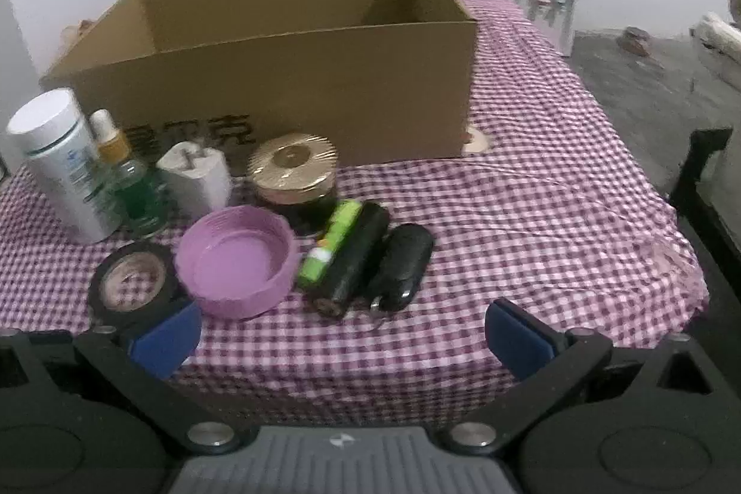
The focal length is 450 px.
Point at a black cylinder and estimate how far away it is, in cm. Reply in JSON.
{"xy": [360, 249], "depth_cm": 26.3}
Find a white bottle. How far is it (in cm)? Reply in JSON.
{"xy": [49, 130], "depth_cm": 23.7}
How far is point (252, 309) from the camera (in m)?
0.248
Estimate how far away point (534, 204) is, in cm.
29.8
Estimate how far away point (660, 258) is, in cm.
24.9
